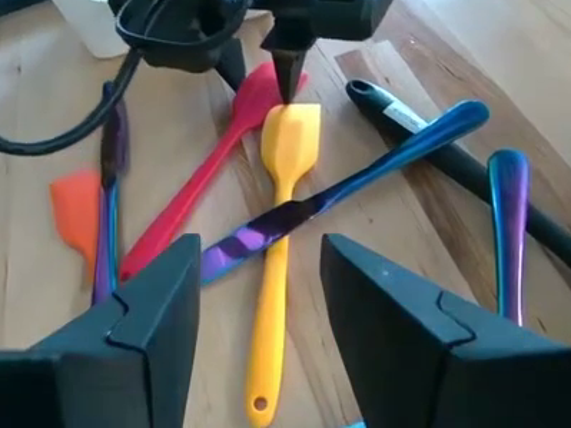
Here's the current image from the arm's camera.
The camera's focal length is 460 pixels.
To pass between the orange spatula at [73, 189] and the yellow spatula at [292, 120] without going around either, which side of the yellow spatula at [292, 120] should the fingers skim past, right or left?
Left
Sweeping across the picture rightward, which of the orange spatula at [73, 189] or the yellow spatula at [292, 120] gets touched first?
The orange spatula
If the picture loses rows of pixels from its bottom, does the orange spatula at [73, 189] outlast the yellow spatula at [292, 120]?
No
